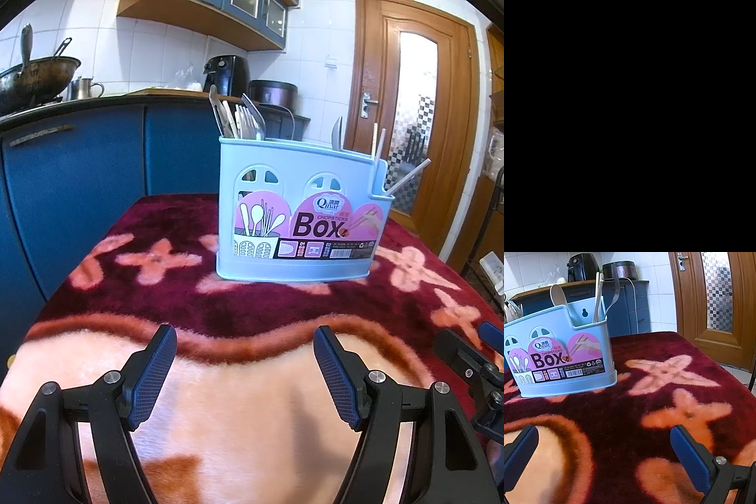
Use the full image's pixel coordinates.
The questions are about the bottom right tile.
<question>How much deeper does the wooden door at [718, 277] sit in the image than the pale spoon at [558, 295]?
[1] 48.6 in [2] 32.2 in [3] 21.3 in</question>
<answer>2</answer>
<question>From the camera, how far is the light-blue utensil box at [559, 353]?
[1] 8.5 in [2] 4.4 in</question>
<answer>1</answer>
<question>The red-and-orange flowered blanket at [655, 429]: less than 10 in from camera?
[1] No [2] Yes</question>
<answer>2</answer>
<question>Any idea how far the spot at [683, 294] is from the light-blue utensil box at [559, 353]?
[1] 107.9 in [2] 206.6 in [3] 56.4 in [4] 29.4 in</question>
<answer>3</answer>
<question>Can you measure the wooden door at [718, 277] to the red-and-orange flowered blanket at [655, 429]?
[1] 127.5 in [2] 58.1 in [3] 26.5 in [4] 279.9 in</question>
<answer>2</answer>
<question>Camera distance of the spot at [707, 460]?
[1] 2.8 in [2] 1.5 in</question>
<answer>1</answer>
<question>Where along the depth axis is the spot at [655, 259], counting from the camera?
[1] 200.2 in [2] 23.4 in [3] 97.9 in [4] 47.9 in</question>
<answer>4</answer>
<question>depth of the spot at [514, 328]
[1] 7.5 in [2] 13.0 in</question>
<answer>1</answer>
